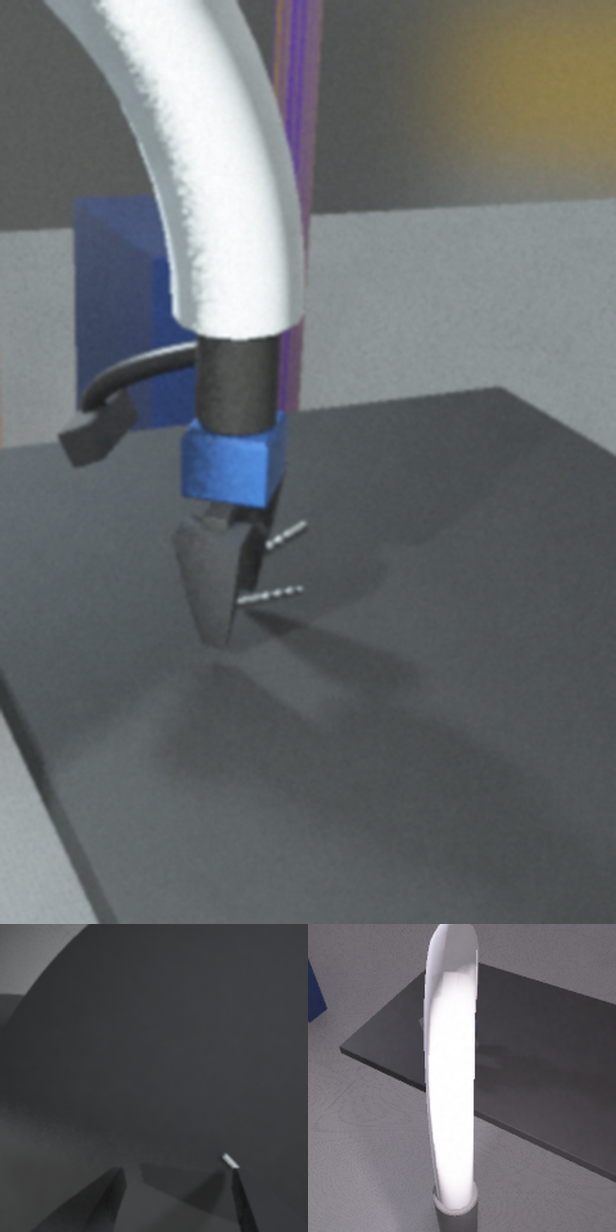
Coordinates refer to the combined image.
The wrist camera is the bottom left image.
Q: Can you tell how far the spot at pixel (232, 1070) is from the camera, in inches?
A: About 4.1 inches.
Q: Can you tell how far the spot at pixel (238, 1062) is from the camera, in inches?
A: About 4.0 inches.
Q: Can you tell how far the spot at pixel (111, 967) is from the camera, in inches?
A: About 4.0 inches.
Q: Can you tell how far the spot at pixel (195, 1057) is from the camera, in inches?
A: About 4.1 inches.
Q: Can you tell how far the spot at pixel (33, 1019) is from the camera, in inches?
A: About 4.4 inches.
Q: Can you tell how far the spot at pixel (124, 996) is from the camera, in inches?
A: About 4.1 inches.
